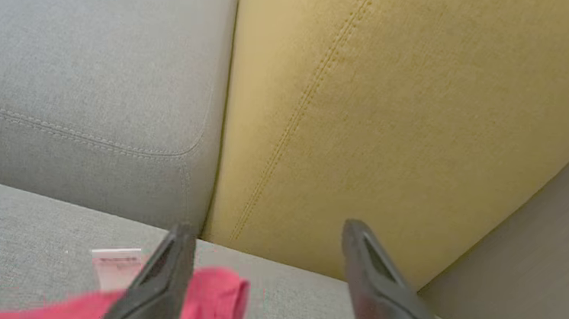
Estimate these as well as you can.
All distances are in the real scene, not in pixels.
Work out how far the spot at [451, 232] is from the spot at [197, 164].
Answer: 0.31 metres
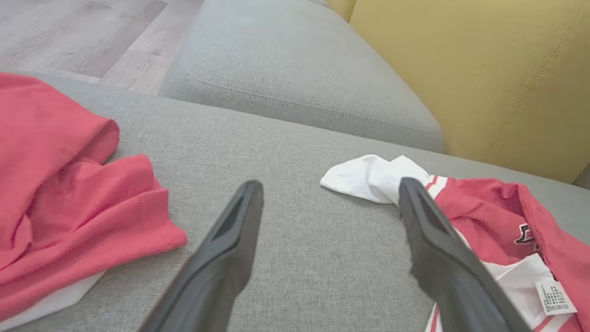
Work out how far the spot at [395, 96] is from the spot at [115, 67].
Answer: 1.02 metres
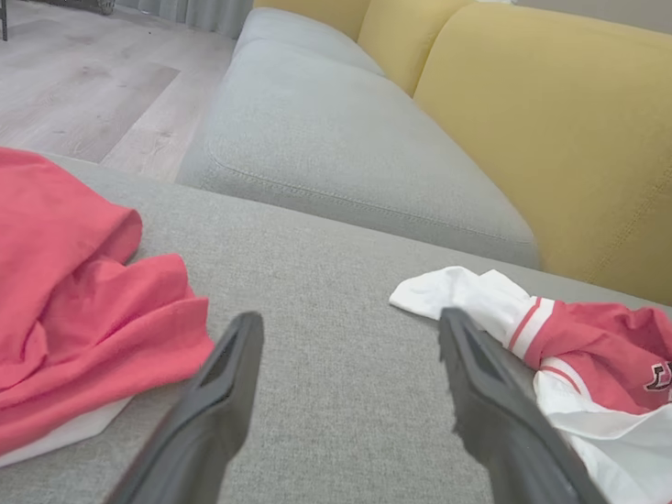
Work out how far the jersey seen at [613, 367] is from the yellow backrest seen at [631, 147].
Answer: 0.50 metres
